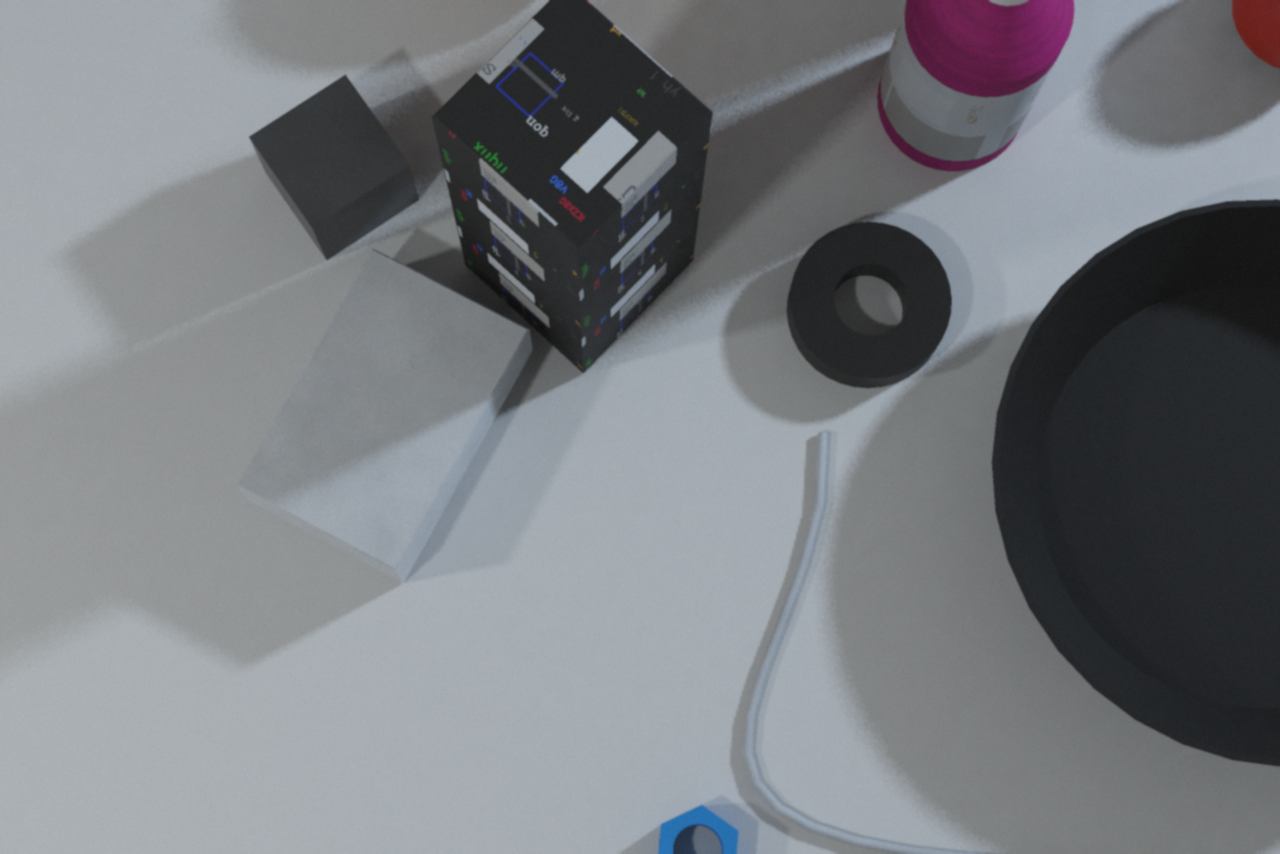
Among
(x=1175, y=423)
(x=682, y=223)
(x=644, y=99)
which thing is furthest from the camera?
(x=1175, y=423)

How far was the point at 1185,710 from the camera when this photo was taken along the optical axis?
0.935 m

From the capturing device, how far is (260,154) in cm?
95.1

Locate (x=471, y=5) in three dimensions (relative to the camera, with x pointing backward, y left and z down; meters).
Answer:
(-1.016, 0.076, -0.191)

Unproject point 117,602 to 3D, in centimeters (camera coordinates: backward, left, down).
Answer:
(-95.8, 22.3, 7.5)

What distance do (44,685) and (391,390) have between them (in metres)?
0.194

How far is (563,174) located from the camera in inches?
31.37

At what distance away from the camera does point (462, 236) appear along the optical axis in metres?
0.940

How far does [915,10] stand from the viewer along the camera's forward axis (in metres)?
0.897

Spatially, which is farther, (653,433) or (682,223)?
(653,433)

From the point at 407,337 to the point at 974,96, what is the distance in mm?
255

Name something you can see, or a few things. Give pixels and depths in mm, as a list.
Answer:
- box [575,176]: 797 mm

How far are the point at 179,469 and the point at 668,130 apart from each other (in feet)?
0.975

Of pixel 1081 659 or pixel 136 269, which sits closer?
pixel 1081 659

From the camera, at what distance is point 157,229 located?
992 mm

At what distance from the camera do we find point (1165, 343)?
3.228 ft

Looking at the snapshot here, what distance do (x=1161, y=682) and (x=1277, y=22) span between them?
0.289 metres

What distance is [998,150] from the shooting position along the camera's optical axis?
99.2 centimetres
